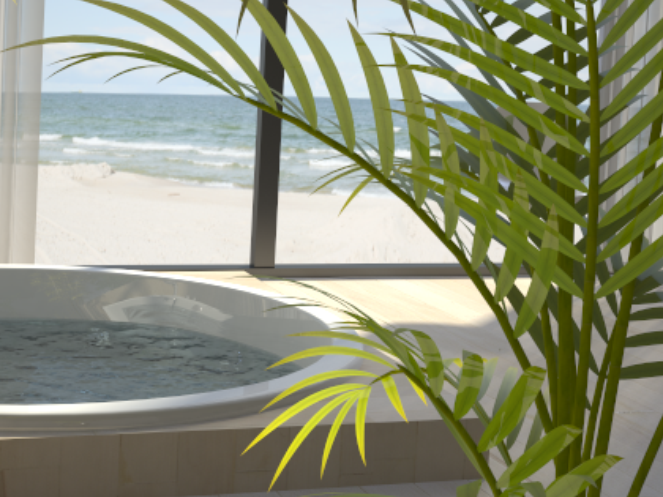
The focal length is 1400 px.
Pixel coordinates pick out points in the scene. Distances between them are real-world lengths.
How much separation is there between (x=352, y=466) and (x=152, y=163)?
1266 centimetres

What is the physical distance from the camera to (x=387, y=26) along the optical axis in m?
15.4

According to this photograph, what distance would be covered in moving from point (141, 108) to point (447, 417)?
1426 centimetres

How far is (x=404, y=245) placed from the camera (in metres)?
15.8

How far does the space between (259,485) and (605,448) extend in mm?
1529

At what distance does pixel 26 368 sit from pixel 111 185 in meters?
11.8

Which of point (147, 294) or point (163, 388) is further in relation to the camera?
point (147, 294)

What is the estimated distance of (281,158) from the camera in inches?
610

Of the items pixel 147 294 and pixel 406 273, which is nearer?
pixel 147 294

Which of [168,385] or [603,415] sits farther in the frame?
[168,385]

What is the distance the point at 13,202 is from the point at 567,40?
3.83m

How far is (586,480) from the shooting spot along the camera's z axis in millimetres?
1025

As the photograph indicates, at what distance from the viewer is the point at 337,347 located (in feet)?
4.44

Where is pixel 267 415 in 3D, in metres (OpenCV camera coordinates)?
(-0.13, 0.33, 2.78)

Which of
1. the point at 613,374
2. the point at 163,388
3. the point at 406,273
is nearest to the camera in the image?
the point at 613,374

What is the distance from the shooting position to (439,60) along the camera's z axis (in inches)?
48.6

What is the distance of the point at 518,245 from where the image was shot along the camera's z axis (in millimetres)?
1081

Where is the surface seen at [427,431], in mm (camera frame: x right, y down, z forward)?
(187, 359, 2823)

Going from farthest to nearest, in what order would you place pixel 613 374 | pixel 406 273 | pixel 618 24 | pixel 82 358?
pixel 406 273, pixel 82 358, pixel 613 374, pixel 618 24

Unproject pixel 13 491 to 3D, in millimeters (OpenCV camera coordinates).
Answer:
(-573, 436, 2539)

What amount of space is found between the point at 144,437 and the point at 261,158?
7.88 ft

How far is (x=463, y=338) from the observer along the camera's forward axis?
4.19m

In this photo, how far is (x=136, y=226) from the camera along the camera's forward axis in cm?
1528
